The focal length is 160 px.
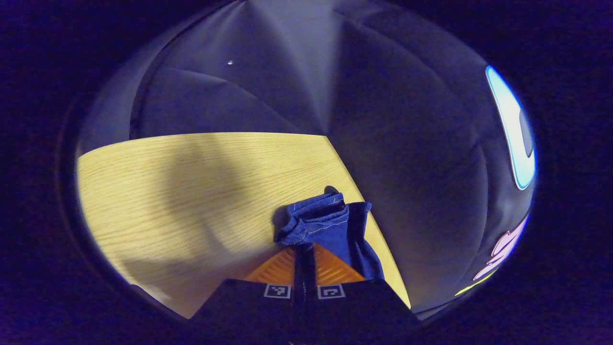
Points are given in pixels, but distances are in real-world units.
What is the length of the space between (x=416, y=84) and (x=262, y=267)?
37.2 cm

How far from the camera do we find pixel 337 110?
34.0cm

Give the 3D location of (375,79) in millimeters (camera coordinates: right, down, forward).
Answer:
(139, -221, 228)

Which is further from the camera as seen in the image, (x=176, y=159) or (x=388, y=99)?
(x=388, y=99)

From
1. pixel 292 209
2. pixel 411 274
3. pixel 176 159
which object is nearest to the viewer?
pixel 176 159

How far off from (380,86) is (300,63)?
17.0 cm

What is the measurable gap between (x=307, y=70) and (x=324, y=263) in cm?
36.4

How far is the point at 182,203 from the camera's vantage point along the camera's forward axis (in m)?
0.107

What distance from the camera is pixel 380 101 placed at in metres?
0.256

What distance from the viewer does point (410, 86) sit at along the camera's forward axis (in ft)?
0.625

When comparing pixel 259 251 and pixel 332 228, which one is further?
pixel 332 228

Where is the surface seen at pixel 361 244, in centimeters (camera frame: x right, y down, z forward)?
(8.4, 11.8, 20.2)

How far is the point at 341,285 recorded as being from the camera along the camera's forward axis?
0.231ft

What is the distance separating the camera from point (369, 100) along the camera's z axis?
10.65 inches

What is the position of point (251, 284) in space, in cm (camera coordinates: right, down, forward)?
(-3.4, 7.6, 6.7)

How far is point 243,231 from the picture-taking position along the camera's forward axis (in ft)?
0.459

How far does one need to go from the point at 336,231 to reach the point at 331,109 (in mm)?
310

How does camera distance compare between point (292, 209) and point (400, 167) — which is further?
point (400, 167)

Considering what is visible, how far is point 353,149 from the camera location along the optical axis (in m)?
0.358

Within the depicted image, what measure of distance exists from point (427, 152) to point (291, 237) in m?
0.295

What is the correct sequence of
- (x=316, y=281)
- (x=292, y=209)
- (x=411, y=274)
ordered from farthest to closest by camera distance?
(x=411, y=274) → (x=292, y=209) → (x=316, y=281)

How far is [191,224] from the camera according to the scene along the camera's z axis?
0.105 meters

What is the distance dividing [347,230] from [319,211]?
61mm
